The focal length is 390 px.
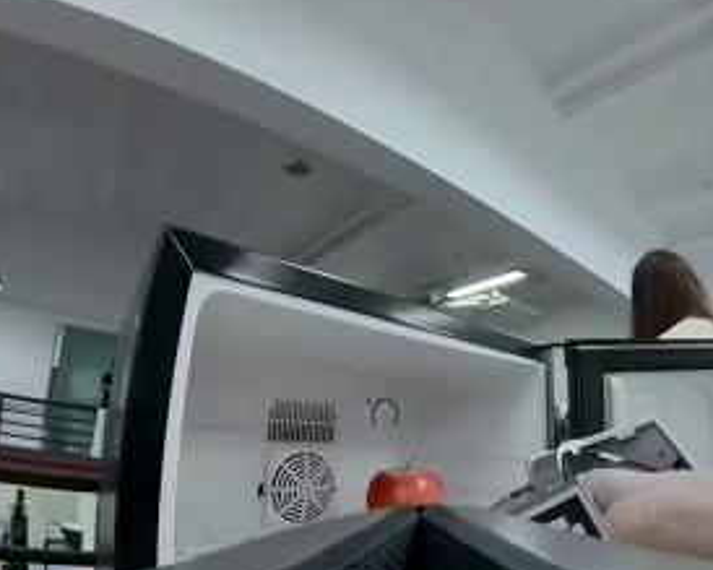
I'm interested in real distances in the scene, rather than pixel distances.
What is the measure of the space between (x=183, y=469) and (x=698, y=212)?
4775 mm

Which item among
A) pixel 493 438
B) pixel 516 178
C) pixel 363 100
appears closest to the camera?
pixel 493 438

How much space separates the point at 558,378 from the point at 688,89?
3.164 meters

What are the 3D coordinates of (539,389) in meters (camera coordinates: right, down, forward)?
(0.201, 0.115, 0.393)

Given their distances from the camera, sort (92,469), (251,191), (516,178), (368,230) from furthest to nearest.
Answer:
(368,230) → (251,191) → (516,178) → (92,469)

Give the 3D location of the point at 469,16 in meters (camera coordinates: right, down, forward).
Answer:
(0.636, -1.655, 2.106)

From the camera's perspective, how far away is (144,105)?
249.7cm

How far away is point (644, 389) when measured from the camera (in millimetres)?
337

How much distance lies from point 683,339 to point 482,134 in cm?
184.7

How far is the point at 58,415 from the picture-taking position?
474.9 cm

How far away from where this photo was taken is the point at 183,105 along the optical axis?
8.246ft

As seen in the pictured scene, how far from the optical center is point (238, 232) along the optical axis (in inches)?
158.67

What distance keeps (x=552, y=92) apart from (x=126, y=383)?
309.3cm

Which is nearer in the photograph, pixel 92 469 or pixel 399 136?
pixel 92 469

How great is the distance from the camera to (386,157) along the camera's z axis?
1.499 metres

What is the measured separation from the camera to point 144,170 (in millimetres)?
3117

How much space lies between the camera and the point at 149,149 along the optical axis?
2893 mm

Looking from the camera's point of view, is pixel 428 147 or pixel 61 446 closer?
pixel 428 147

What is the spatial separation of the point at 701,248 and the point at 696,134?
177.6 cm

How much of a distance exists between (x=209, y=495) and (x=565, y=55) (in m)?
3.001

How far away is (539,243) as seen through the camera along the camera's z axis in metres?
2.133

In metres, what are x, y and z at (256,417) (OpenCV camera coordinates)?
(-0.112, 0.143, 0.415)
